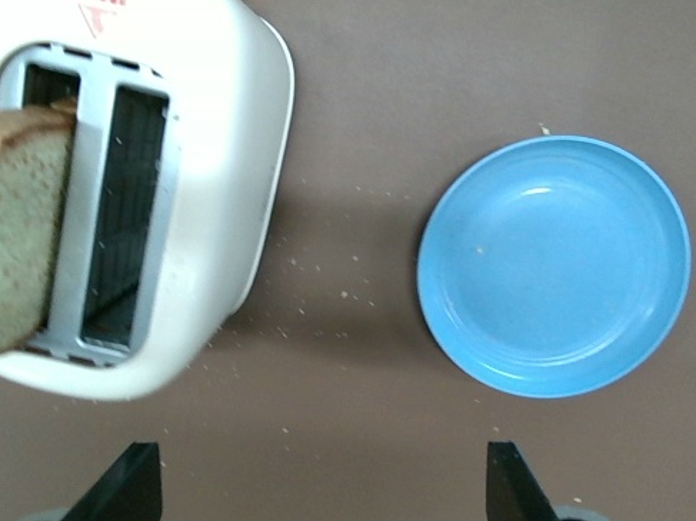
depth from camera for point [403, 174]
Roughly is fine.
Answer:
41 cm
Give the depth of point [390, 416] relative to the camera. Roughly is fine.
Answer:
46 cm
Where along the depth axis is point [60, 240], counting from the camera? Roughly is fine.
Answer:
27 cm
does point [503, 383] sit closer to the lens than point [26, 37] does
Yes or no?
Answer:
no
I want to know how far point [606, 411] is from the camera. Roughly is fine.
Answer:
45 cm
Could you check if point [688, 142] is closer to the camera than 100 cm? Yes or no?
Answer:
yes
